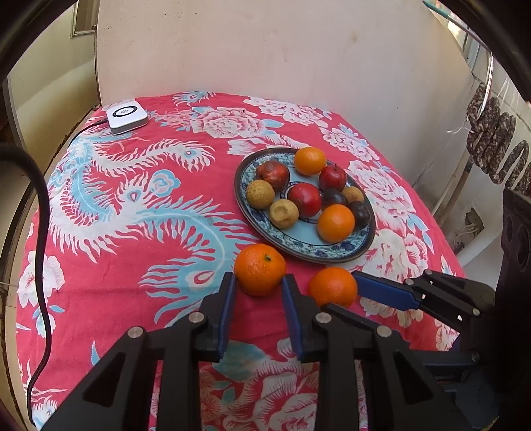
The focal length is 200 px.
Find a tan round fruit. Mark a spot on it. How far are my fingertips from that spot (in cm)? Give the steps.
Where the fingertips would meet: pixel (256, 280), depth ≈ 13.1 cm
Tan round fruit: pixel (282, 211), depth ≈ 15.6 cm
Ahead = object depth - fingertip depth = 15.6 - 13.1 = 2.5 cm
Right of the fingertips ≈ 2.0 cm
Down from the fingertips ≈ -4.7 cm
Straight-line distance = sqrt(ahead^2 + right^2 + down^2) = sqrt(2.5^2 + 2.0^2 + (-4.7)^2) = 5.7 cm
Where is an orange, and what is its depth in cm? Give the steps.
Location: (259, 265)
Edge pixels: (246, 292), (270, 246)
Apparent size = sqrt((270 - 246)^2 + (292 - 246)^2) = 52 px
True size ≈ 3.4 cm
Distance = focal length * true size / apparent size = 200 * 3.4 / 52 = 13.1 cm
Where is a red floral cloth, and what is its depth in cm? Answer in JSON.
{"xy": [148, 226], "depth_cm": 14.9}
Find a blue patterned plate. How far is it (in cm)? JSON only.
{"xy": [301, 241], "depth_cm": 16.6}
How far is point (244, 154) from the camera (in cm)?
23.3
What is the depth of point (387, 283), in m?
0.117
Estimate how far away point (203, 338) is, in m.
0.070
